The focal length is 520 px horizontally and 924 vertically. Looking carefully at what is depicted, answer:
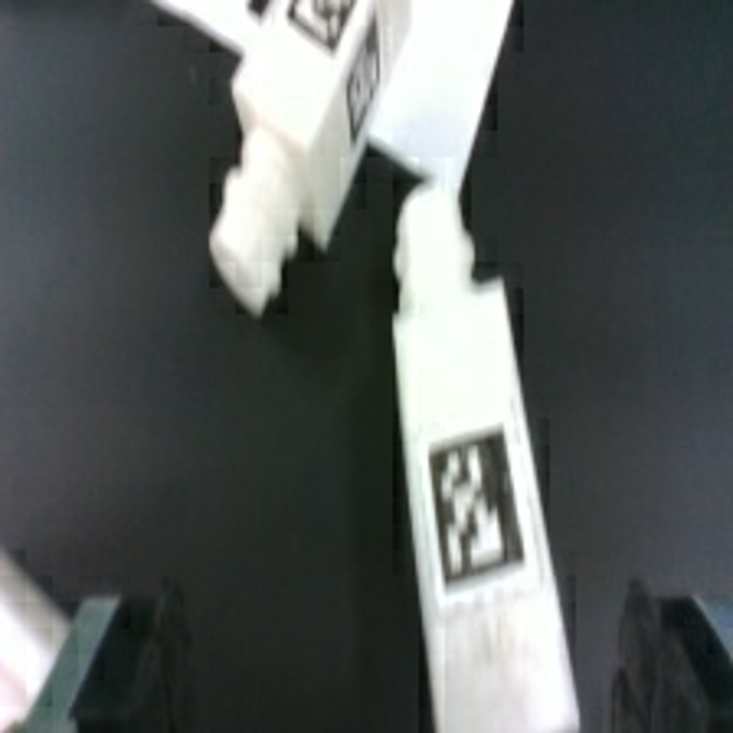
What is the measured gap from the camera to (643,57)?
194 millimetres

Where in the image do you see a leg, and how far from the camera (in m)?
(459, 459), 0.129 m

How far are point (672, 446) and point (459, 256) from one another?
72 mm

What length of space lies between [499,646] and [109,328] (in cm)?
14.5

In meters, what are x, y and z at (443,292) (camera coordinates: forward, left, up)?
(0.147, -0.020, 0.011)

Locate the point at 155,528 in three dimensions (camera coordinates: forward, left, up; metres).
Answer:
(0.164, 0.068, -0.030)

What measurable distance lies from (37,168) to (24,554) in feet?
0.29

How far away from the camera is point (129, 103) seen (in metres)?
0.21

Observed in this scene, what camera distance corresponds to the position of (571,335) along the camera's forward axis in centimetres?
16.8

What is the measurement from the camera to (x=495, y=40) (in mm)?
202

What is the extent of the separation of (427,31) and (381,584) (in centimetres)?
12.5

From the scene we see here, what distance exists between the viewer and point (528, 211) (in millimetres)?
182

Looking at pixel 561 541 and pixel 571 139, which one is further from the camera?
pixel 571 139

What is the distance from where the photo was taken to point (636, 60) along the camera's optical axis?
19.4cm

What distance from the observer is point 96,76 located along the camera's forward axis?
0.21 m

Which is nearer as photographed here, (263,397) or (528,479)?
(528,479)

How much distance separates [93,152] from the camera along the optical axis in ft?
0.67

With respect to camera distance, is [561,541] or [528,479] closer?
[528,479]

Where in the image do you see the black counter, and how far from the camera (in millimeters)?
(132, 394), 176 millimeters
